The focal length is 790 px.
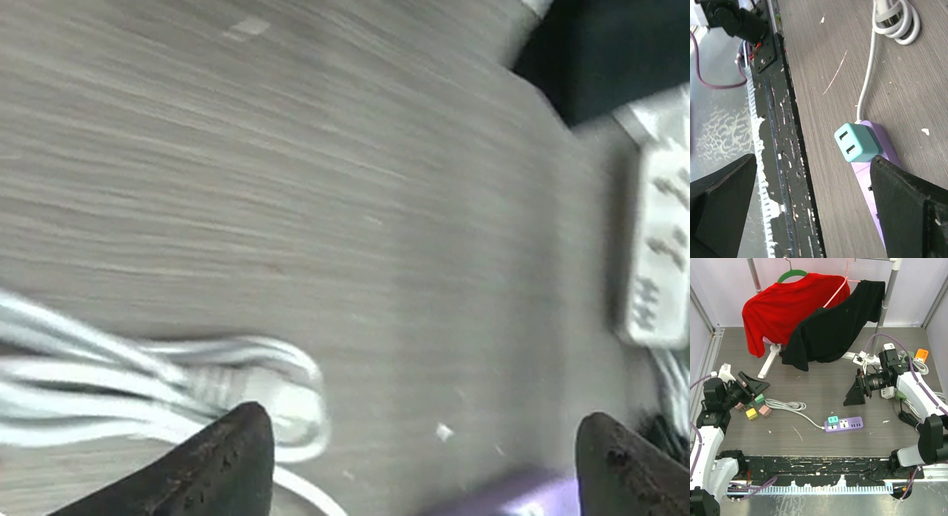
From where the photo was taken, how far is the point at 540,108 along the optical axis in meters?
0.561

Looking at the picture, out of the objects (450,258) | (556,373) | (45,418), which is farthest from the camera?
(556,373)

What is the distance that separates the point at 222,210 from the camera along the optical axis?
345 mm

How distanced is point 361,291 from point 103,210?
0.145m

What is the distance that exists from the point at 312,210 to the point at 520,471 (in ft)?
0.808

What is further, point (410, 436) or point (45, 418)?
point (410, 436)

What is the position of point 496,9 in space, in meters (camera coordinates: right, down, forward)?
(0.101, -0.162, 0.523)

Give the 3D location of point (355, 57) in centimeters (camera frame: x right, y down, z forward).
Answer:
(0.7, -10.3, 41.7)

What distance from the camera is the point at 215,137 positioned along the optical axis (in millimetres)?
346

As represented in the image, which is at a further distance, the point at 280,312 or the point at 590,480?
the point at 280,312

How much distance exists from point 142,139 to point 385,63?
6.41 inches

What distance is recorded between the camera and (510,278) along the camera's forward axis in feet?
1.692

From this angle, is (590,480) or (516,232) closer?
(590,480)

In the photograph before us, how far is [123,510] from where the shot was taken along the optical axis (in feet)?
0.294

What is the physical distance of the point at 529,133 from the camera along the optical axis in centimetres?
54.7

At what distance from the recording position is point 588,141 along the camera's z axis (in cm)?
61.6

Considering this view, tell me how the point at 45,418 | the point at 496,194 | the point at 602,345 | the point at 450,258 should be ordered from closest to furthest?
the point at 45,418
the point at 450,258
the point at 496,194
the point at 602,345

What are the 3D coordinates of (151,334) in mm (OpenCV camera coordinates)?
(-74, 30, 316)

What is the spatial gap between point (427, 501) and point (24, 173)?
0.270m

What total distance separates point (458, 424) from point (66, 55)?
289 mm

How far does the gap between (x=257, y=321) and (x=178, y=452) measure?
24.3cm

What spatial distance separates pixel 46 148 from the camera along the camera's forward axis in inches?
11.47

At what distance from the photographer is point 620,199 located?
0.659 meters
